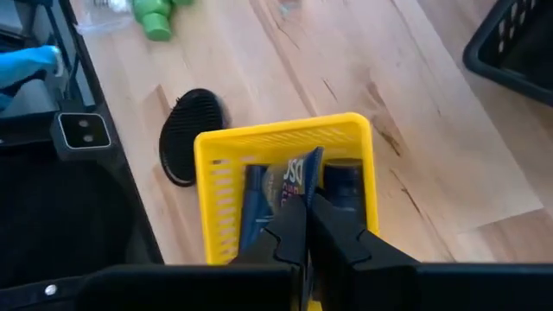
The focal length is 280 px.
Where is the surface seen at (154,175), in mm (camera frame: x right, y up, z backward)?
(-136, -21, -297)

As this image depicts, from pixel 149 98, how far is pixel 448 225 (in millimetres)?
286

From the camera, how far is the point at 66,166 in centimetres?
51.5

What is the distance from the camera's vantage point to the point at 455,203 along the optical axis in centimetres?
16.2

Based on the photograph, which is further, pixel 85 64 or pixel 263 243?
pixel 85 64

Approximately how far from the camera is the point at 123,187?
324 millimetres

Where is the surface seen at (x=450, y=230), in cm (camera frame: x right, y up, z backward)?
(10.0, -4.4, -16.5)

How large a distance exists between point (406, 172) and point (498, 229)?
0.06m

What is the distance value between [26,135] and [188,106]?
1.359ft

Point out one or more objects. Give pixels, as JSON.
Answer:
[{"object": "navy tube", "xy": [294, 176]}]

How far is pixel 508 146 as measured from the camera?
0.15 m

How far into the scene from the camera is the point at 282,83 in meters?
0.21

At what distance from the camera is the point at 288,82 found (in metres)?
0.21

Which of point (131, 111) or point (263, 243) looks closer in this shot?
point (263, 243)

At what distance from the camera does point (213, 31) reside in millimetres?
241

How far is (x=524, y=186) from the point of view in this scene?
146mm

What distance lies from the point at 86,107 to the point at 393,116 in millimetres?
332

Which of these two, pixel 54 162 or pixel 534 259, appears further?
pixel 54 162
